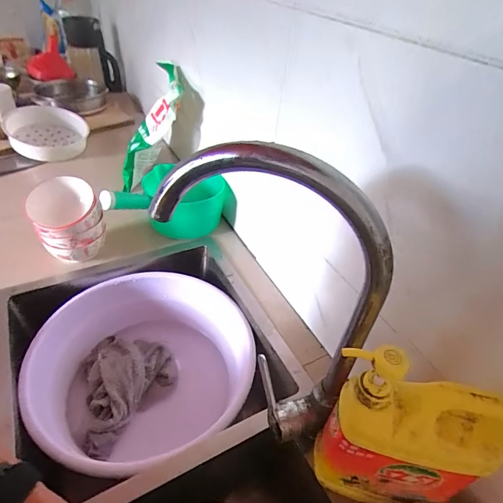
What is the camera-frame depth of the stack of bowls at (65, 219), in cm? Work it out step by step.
Edges: (65, 176), (65, 261)
Physical size across the view: about 16.2 cm
Size in the image = 261 - 176 = 85 px
Focal length: about 350 px
Distance = focal length * physical size / size in the image = 350 * 16.2 / 85 = 66.7 cm
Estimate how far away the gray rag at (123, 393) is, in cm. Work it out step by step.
Edges: (170, 349), (82, 448)
Physical size across the view: about 24.5 cm
Size in the image = sqrt((170 - 82)^2 + (448 - 349)^2) = 132 px
Distance = focal length * physical size / size in the image = 350 * 24.5 / 132 = 65.0 cm
